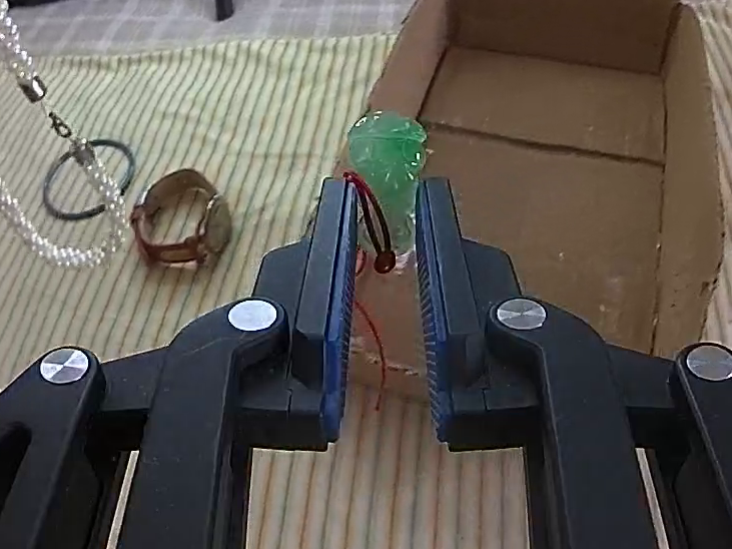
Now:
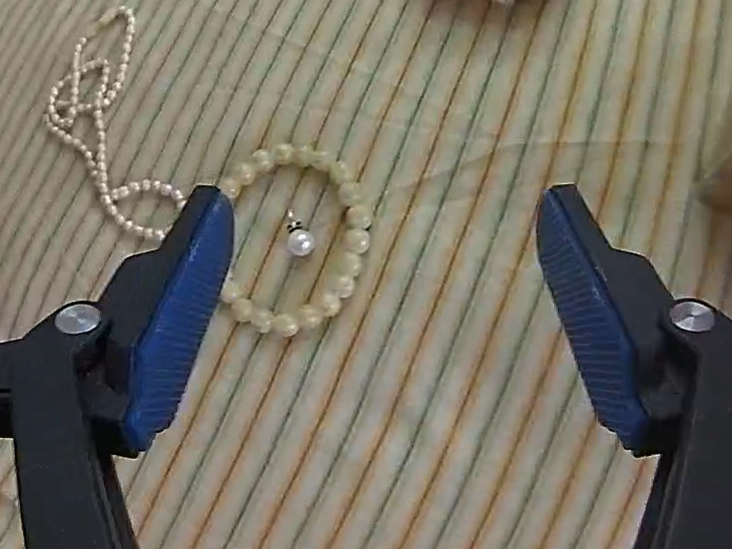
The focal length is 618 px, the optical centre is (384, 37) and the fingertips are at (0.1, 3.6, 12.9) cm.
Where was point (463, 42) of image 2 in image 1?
[165, 296]
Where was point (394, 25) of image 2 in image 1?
[126, 289]
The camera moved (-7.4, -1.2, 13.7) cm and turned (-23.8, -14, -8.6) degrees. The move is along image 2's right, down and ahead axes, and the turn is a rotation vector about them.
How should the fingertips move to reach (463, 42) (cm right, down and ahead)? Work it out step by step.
Match in image 1: (165, 296)
Lens distortion: too large to triangulate
Depth ≈ 20.8 cm
Right of the camera = (x - centre x) * depth / focal length = (463 - 384) * 20.8 / 618 = 2.7 cm
Down from the camera = (y - centre y) * depth / focal length = (42 - 37) * 20.8 / 618 = 0.2 cm
Offset = (right, down, depth) - fingertips = (2.7, 0.2, 20.8) - (0.1, 3.6, 12.9) = (2.6, -3.4, 7.9) cm
Between the fingers? no
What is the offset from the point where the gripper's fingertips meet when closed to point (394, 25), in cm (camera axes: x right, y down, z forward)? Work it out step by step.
Match in image 1: (126, 289)
Lens distortion: too large to triangulate
Depth ≈ 21.5 cm
Right of the camera = (x - centre x) * depth / focal length = (394 - 384) * 21.5 / 618 = 0.3 cm
Down from the camera = (y - centre y) * depth / focal length = (25 - 37) * 21.5 / 618 = -0.4 cm
Offset = (right, down, depth) - fingertips = (0.3, -0.4, 21.5) - (0.1, 3.6, 12.9) = (0.2, -4.0, 8.6) cm
Between the fingers? no
